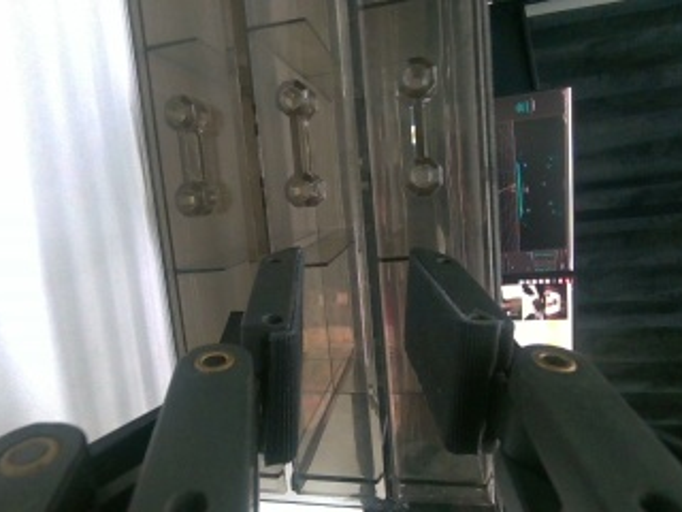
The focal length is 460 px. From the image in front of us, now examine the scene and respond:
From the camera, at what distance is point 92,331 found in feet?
0.399

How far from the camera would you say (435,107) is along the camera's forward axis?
13.1 centimetres

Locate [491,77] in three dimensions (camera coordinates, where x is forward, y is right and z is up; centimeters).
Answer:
(12.7, 4.0, 4.8)

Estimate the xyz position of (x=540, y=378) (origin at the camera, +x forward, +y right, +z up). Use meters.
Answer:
(0.064, 0.026, -0.016)

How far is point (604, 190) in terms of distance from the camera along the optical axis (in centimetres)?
137.8

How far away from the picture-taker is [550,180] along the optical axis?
54.10 inches

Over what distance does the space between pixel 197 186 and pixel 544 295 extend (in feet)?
4.296

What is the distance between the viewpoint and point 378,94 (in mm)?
133

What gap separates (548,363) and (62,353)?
10.8 cm

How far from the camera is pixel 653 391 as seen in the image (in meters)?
1.409

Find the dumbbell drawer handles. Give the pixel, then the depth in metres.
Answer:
[301,146], 0.139 metres

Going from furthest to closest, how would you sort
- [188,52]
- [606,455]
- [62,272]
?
[188,52] > [62,272] > [606,455]

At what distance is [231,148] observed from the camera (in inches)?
5.61

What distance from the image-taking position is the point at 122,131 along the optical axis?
0.139m

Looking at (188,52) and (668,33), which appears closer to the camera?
(188,52)

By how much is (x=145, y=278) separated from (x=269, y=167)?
5.5 cm

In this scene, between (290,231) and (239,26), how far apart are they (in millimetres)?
64

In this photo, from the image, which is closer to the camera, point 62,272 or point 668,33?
point 62,272
